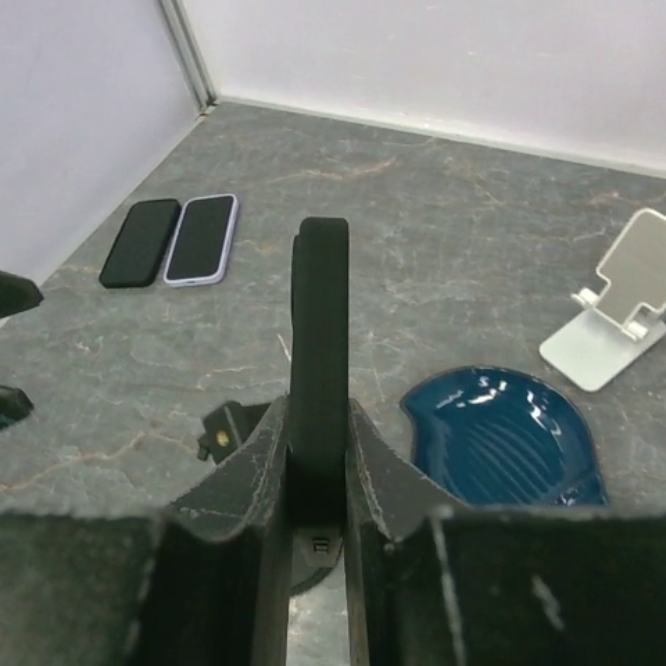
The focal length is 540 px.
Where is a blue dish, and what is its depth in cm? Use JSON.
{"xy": [501, 437], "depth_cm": 47.0}
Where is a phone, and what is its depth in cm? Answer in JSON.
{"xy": [203, 239], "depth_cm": 68.8}
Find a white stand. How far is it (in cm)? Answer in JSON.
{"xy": [655, 255], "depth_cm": 44.1}
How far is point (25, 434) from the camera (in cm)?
57.9
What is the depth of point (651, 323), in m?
0.509
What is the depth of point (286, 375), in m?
0.562
